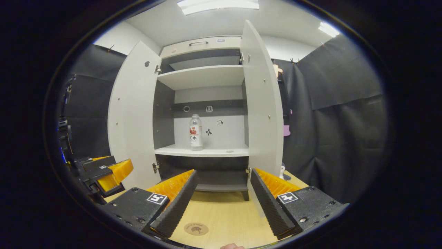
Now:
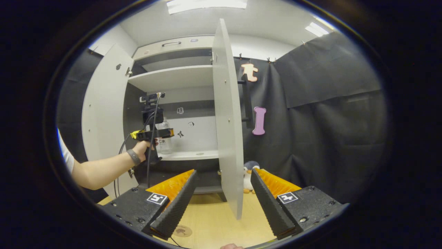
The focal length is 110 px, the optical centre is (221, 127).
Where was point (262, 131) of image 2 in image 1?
[288, 133]
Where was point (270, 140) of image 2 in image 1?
[295, 142]
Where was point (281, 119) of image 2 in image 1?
[306, 121]
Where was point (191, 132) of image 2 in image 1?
[220, 131]
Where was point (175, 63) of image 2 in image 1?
[203, 62]
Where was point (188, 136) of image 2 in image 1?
[217, 134]
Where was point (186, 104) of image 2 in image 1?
[215, 103]
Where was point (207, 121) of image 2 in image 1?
[236, 120]
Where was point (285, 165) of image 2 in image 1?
[307, 167]
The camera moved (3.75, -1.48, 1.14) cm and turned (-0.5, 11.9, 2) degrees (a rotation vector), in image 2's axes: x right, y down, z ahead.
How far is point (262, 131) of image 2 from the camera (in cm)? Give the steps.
Match in image 1: (288, 133)
Lens distortion: too large to triangulate
Depth by eye ≈ 101.0 cm
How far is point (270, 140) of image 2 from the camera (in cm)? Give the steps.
Match in image 1: (295, 142)
Lens distortion: too large to triangulate
Depth by eye ≈ 102.0 cm
